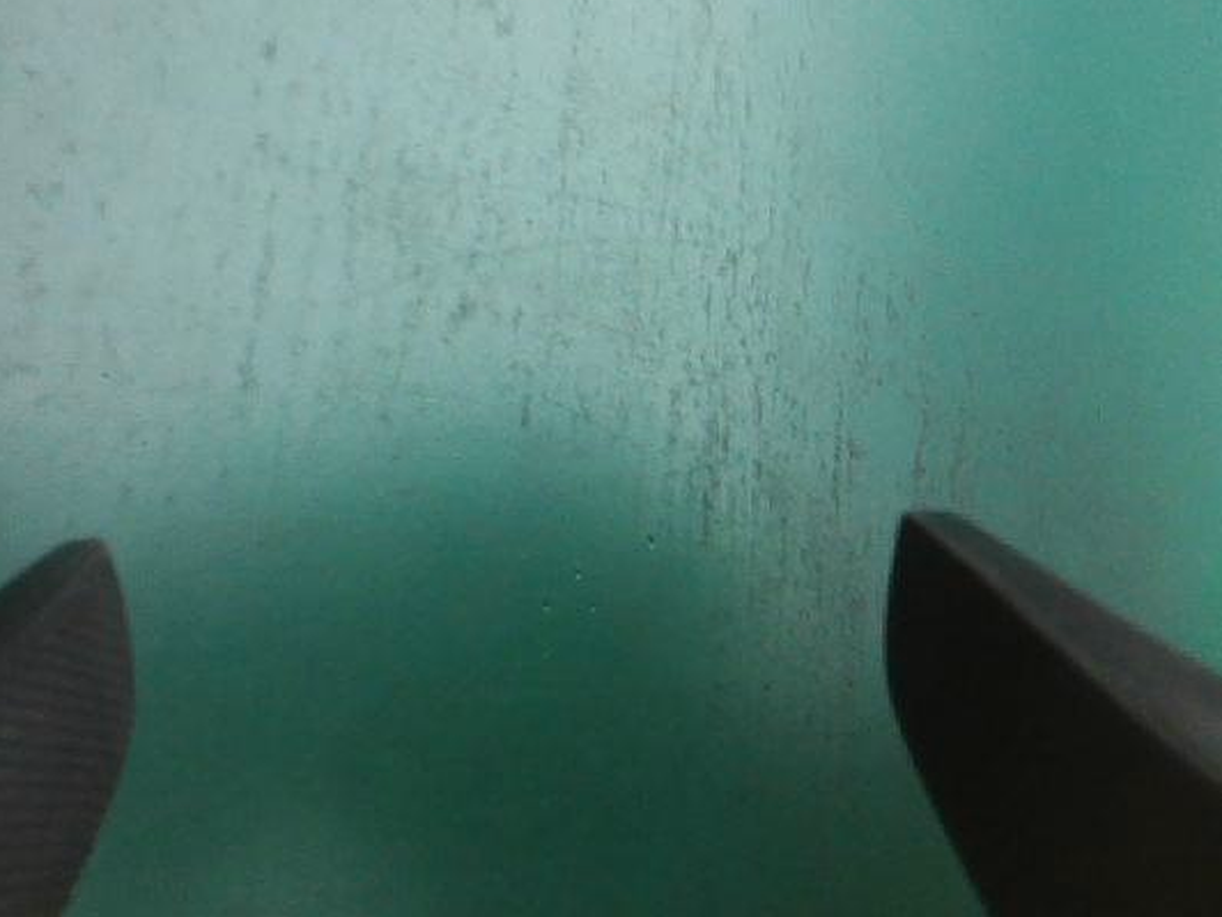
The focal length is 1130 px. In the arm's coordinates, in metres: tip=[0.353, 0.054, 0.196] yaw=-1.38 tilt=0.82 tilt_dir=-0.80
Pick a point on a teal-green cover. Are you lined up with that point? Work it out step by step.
Teal-green cover: at (490, 240)
Where the gripper would land if it went straight down: (42, 515)
Gap right in the picture ≈ 0.116 m
Gap up in the picture ≈ 0.059 m
Picture right, in the arm's axes = (cos(yaw), sin(yaw)) = (cos(-1.38), sin(-1.38)) = (0.190, -0.982)
Picture up, in the arm's axes = (-sin(yaw), cos(yaw)) = (0.982, 0.190)
Move = gap right × picture right + gap up × picture up = 0.116 × (0.190, -0.982) + 0.059 × (0.982, 0.190) = (0.080, -0.103) m
New position = tip + move = (0.353, 0.054) + (0.080, -0.103) = (0.433, -0.049) m
Distance to move = √(0.080² + (-0.103)²) = 0.130 m
Lined up (within 0.02 m)? 0.130 ≥ 0.02, so no
